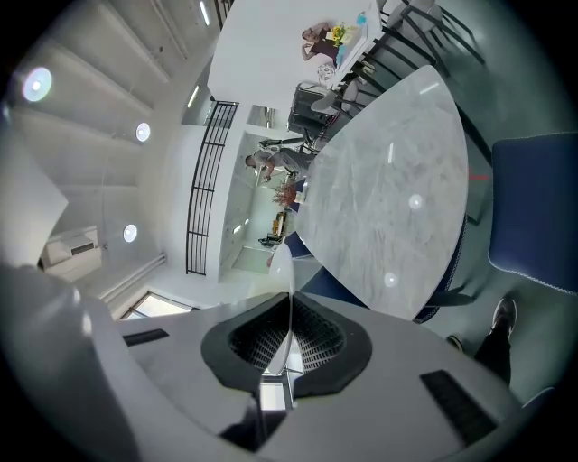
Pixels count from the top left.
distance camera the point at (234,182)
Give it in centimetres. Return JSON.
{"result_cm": 414.1}
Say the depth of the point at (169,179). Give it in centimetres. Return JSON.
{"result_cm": 357.6}
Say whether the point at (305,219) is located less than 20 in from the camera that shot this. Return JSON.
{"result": false}
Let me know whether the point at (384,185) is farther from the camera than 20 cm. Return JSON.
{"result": true}
